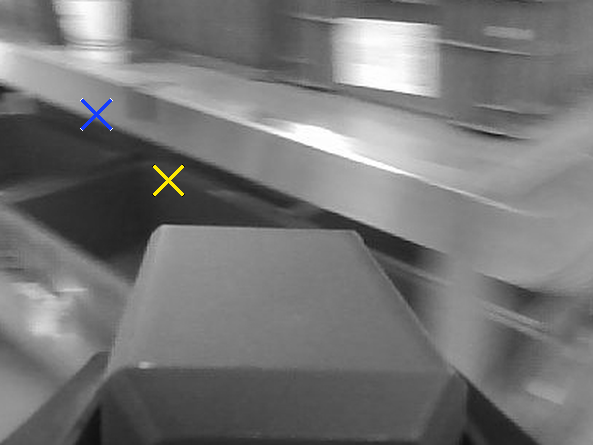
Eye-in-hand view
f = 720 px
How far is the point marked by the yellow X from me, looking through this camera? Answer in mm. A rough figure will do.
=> 1544
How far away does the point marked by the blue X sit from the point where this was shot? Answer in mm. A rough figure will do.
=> 907
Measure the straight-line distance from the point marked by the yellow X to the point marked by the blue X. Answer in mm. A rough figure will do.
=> 639
